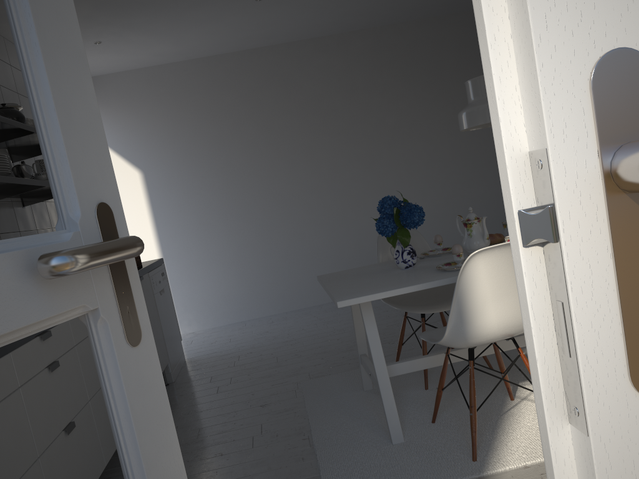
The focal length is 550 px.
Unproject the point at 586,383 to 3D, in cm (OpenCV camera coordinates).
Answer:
(17, 8, 35)

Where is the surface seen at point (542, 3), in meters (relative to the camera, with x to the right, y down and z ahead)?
(0.13, -0.15, 0.32)

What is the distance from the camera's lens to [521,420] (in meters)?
2.31

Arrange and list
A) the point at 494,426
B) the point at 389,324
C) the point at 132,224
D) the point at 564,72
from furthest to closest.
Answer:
the point at 132,224 > the point at 389,324 > the point at 494,426 > the point at 564,72

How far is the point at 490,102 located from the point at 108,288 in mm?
612

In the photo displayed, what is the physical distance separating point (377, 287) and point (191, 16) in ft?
9.60

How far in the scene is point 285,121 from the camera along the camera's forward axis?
539cm

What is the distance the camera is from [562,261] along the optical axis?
341 millimetres

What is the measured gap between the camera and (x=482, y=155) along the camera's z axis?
5618 mm

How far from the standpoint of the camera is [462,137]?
5579 mm

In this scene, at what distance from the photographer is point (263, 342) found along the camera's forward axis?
4530mm

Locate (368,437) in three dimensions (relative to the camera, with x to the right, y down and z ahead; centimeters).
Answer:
(21, 77, 243)

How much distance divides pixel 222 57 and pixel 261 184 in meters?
1.25

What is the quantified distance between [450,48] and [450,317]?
14.0 feet

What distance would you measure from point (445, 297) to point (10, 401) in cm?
213

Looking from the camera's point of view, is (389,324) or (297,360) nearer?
(297,360)

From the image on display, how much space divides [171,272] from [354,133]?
2.26 meters

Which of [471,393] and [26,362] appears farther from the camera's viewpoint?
[471,393]

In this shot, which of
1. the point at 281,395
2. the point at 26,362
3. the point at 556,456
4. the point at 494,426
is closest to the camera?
the point at 556,456

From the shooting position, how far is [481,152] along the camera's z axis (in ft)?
18.4

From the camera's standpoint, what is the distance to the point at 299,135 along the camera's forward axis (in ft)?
17.8

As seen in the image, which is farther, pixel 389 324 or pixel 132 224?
pixel 132 224

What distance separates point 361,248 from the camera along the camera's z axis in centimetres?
559
